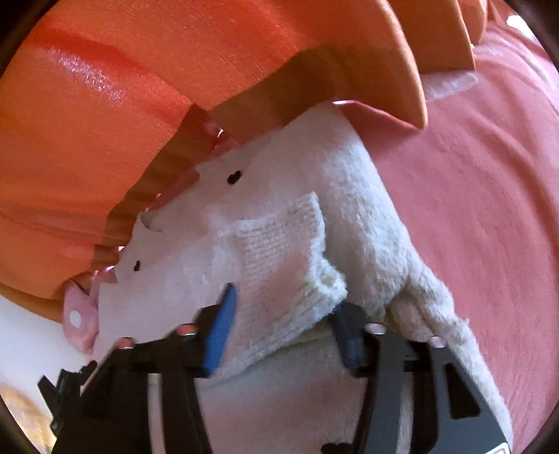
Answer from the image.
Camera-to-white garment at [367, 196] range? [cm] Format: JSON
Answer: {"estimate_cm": 11.6}
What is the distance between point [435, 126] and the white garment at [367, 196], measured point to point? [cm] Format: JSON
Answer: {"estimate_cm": 9.2}
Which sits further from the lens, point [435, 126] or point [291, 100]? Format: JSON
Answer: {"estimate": "point [291, 100]"}
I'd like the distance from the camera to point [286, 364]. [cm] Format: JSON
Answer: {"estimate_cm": 11.0}
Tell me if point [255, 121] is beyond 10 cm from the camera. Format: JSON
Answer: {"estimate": true}
